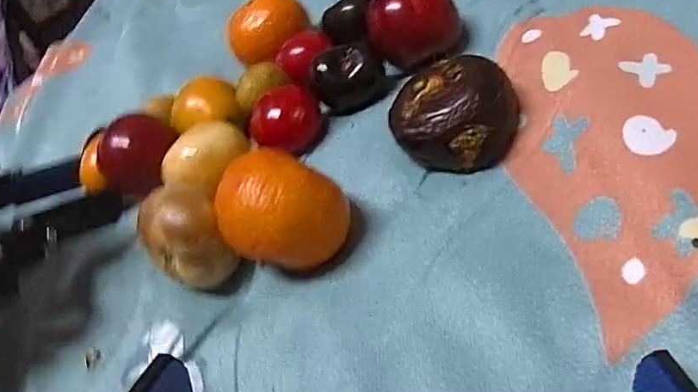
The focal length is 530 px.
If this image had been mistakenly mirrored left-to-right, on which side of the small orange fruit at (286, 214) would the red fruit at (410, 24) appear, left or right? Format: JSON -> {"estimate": "left"}
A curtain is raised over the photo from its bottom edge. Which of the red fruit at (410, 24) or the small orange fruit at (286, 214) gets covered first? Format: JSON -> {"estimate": "the small orange fruit"}
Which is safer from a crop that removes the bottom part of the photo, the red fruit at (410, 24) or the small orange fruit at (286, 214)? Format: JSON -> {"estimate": "the red fruit"}
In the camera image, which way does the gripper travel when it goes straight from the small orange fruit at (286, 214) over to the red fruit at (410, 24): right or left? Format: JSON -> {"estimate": "right"}
